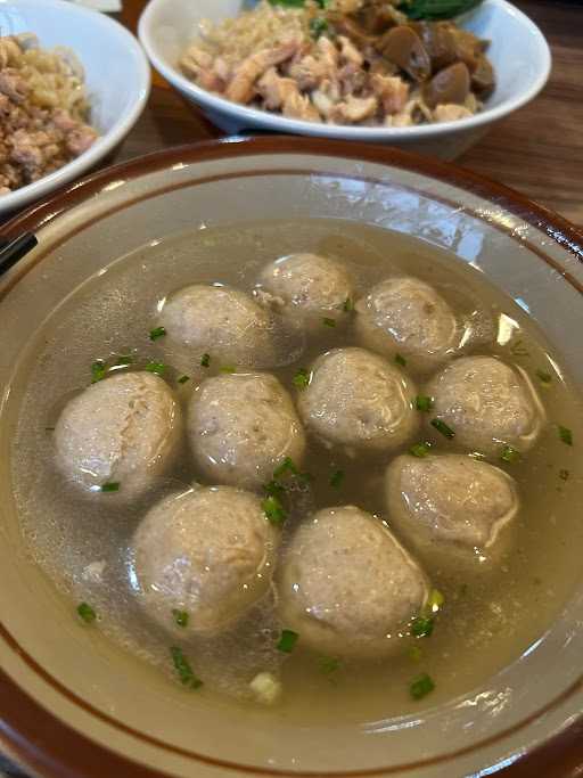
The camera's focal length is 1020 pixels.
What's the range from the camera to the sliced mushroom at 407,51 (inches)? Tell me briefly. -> 16.2 inches or so.
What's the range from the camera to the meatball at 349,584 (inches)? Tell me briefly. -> 10.3 inches or so.
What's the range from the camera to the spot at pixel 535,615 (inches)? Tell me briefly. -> 10.6 inches or so.
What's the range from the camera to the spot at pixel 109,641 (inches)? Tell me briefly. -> 10.3 inches or so.
